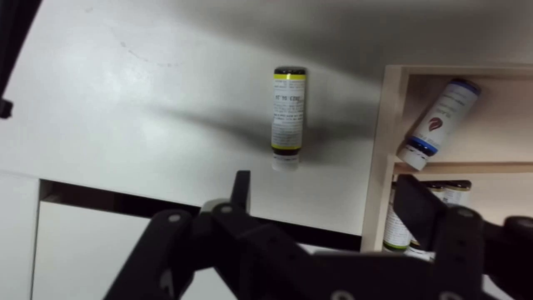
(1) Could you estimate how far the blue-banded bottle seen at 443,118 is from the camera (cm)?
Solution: roughly 24.1 cm
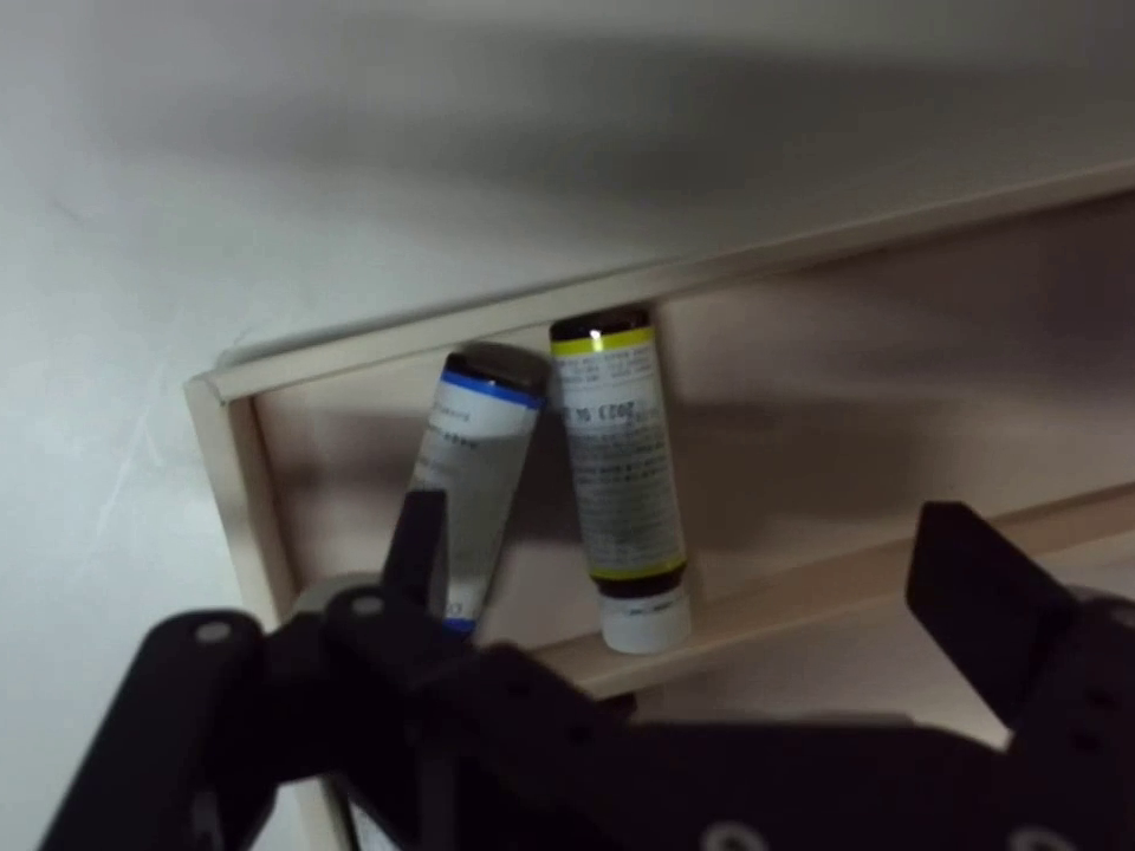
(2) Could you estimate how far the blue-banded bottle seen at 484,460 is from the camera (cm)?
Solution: roughly 18.8 cm
